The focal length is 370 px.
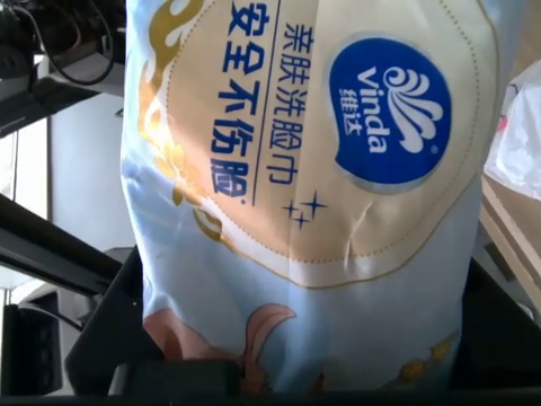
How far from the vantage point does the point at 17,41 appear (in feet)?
1.490

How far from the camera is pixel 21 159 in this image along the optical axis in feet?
7.145

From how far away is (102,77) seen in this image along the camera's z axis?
0.494 meters

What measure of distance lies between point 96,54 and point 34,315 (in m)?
0.362

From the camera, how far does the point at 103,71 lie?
0.496 metres

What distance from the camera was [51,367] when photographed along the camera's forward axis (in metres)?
0.459

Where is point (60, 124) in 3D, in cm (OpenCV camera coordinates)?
(-138.6, -51.7, 235.0)

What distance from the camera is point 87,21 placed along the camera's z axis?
46.6cm

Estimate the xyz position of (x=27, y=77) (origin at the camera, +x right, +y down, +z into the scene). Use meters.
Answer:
(-0.340, -0.176, 0.495)

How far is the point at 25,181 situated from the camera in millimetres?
2088

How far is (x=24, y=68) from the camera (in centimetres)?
47.2

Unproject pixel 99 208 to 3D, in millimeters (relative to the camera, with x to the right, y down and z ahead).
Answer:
(-937, 27, 1974)

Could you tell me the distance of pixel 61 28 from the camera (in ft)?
1.507

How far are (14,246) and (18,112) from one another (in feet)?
1.157
